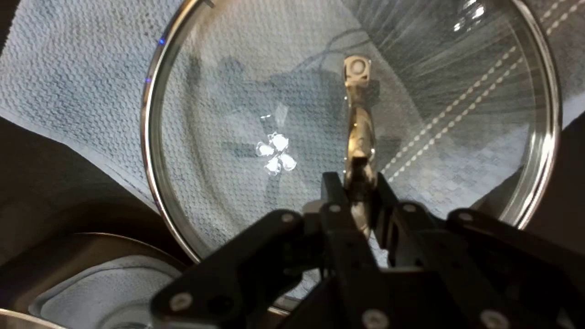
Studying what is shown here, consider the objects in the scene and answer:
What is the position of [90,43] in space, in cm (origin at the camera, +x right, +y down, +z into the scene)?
(-14.3, -8.6, 23.6)

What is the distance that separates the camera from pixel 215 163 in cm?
26.3

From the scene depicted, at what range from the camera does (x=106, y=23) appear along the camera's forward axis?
0.23 m

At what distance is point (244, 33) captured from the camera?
22.8 centimetres

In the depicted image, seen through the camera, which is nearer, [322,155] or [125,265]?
[322,155]

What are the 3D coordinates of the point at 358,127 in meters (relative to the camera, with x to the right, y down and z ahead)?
(0.030, -0.018, 0.157)

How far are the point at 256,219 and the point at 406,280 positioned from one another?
0.19m

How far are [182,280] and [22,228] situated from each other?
1.017 ft

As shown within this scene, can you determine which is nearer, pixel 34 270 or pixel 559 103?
pixel 559 103

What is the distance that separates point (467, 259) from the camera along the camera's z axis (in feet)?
0.30

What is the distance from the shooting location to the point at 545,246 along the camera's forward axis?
104mm

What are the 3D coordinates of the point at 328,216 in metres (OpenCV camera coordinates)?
(0.012, 0.019, 0.124)

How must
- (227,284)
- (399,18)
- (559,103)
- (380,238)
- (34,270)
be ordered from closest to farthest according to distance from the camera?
(227,284) < (380,238) < (559,103) < (399,18) < (34,270)

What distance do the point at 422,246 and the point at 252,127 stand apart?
0.576ft

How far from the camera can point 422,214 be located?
12.5 cm

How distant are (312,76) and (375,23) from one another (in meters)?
0.05

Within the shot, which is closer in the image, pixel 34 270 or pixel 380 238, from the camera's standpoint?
pixel 380 238

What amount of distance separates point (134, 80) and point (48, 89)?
6.0 centimetres

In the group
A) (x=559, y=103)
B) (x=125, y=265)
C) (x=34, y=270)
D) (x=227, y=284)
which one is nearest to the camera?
(x=227, y=284)

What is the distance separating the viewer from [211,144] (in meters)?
0.26

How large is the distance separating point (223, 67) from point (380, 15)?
0.11 metres

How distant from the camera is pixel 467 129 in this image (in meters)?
0.23

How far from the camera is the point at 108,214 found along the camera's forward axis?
0.29 m
